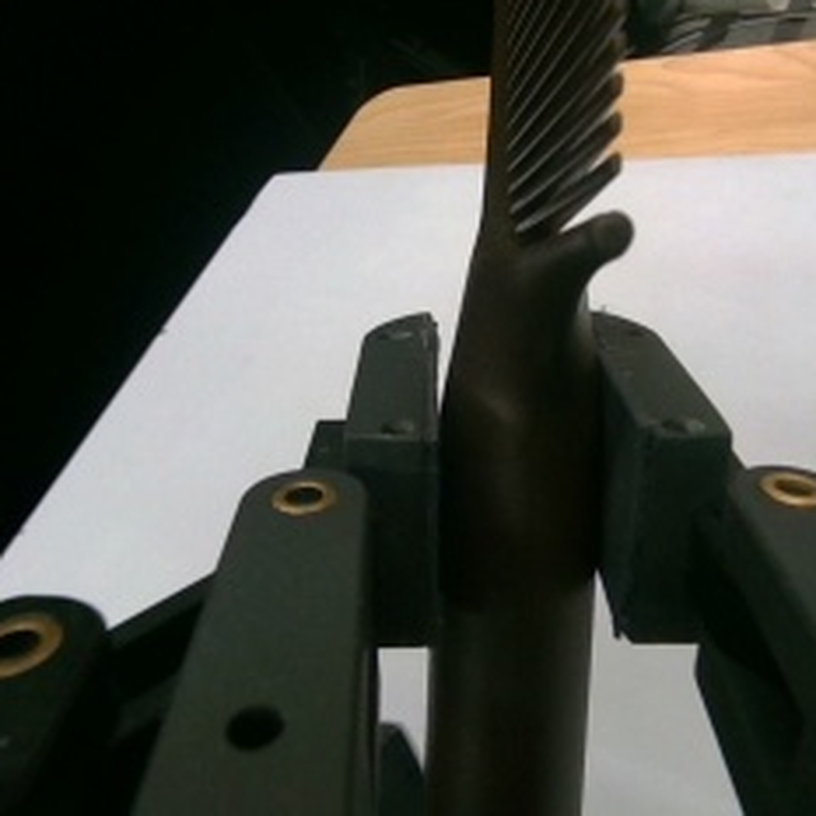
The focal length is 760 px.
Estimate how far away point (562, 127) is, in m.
0.09
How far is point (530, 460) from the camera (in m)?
0.09
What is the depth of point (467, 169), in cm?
38.5
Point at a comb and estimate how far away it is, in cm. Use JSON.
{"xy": [520, 397], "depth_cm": 9.0}
